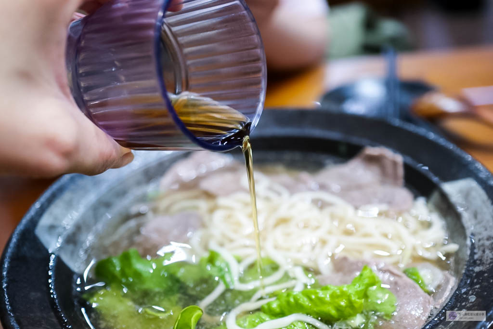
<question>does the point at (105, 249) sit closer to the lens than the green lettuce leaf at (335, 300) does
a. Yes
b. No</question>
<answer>b</answer>
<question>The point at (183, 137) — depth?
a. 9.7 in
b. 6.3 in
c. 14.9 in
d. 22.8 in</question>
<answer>a</answer>
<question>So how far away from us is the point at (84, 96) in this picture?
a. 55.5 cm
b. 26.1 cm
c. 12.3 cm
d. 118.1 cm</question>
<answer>b</answer>
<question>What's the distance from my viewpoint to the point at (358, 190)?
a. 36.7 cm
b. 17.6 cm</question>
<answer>a</answer>
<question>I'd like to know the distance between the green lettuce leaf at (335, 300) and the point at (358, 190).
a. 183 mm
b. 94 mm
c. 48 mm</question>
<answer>b</answer>
